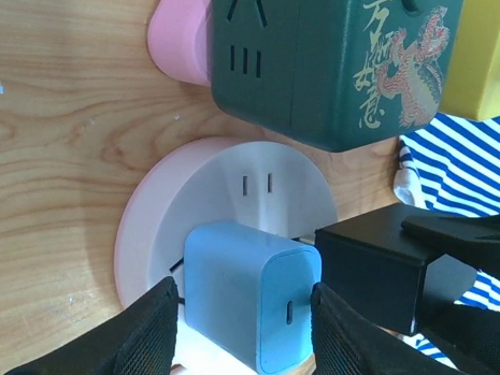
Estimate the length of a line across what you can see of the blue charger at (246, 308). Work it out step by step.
Real size ≈ 4.3 cm
Endpoints: (240, 360), (256, 230)
Size in the image = sqrt((256 - 240)^2 + (360 - 230)^2) = 131 px
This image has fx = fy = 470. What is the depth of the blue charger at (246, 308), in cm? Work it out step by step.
Depth = focal length * real size / size in the image = 470 * 4.3 / 131 = 15.4 cm
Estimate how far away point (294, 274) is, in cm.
14.5
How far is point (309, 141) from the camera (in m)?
0.132
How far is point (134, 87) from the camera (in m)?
0.175
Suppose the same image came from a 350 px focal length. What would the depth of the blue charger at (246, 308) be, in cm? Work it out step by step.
Depth = focal length * real size / size in the image = 350 * 4.3 / 131 = 11.5 cm
